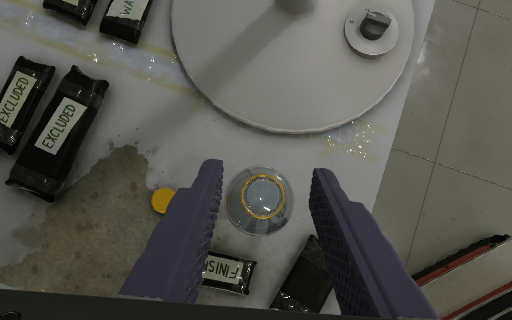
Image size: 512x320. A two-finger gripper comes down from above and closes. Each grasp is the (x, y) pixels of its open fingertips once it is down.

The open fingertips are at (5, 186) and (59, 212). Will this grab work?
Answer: No

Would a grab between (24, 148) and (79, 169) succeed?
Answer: Yes

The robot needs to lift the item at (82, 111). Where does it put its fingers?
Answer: [[37, 121], [95, 146]]

